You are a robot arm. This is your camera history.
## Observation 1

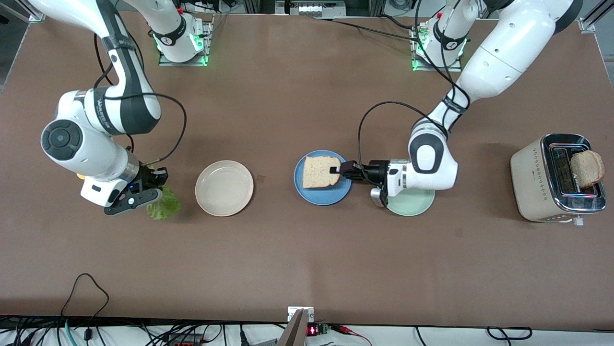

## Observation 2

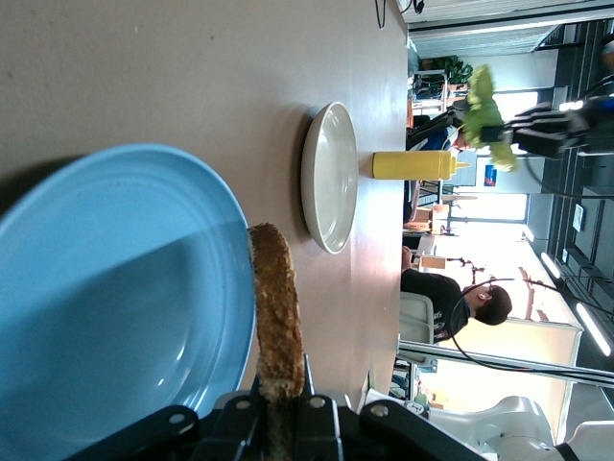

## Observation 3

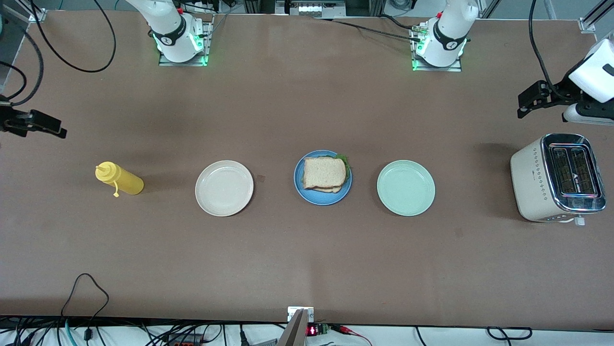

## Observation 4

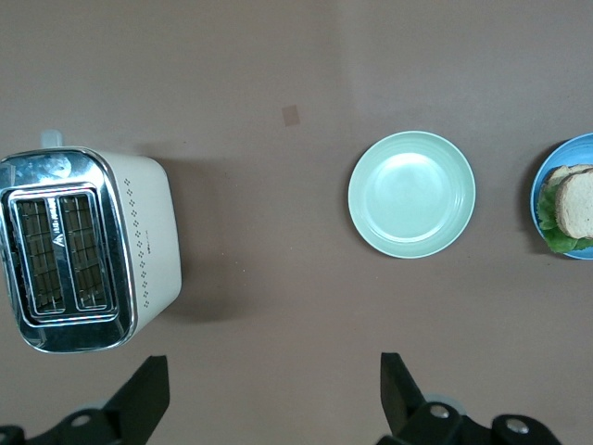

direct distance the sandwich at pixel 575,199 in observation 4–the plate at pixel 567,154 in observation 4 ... 8.7 centimeters
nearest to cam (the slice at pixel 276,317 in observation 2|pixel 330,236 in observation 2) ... the slice at pixel 276,317 in observation 2
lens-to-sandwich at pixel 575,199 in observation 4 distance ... 52.1 centimeters
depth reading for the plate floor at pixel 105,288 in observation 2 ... 18.7 centimeters
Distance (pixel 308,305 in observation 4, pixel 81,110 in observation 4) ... 49.0 centimeters
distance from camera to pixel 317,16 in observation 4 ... 55.0 centimeters
